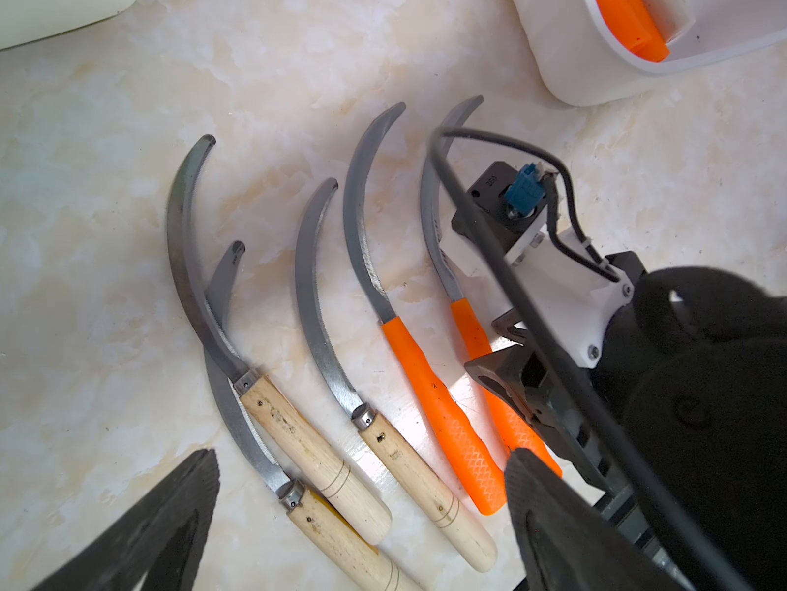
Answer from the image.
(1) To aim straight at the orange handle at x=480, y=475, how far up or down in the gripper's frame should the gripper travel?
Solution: Down by 5.1 inches
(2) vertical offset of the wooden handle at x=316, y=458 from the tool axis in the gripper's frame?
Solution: Down by 3.9 inches
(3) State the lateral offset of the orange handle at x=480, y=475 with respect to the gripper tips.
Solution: Right by 3.4 inches
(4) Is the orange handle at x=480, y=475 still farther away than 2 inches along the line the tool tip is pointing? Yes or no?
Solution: Yes
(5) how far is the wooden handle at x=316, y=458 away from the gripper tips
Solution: Around 5.1 inches
